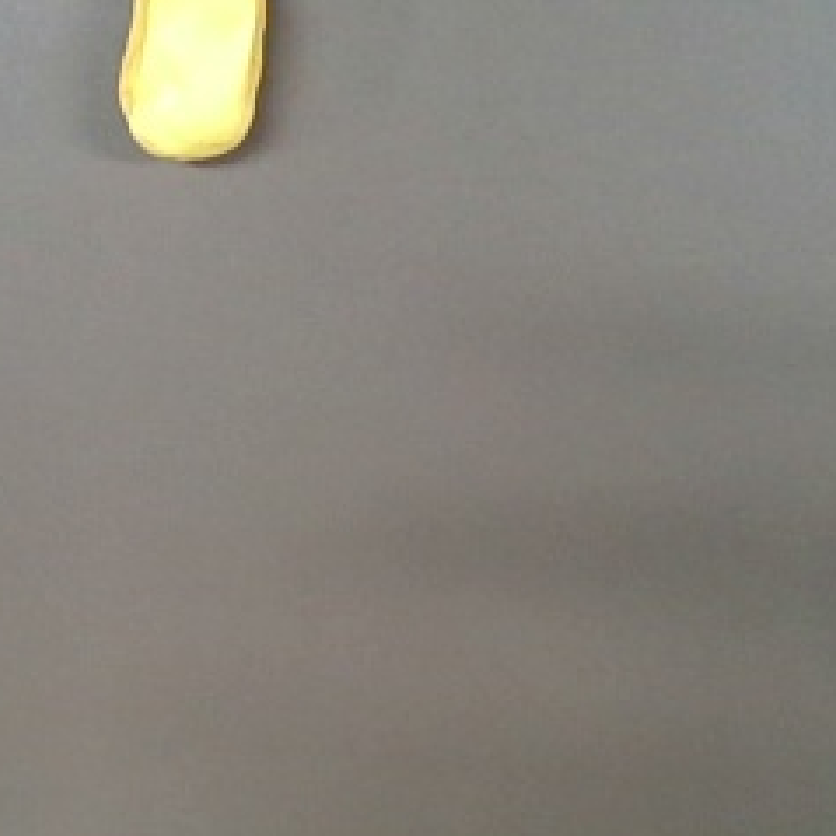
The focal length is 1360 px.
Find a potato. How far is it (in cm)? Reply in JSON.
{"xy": [190, 43], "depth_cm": 54.9}
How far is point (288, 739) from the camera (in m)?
0.671
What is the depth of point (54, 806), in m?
0.684
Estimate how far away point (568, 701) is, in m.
0.661
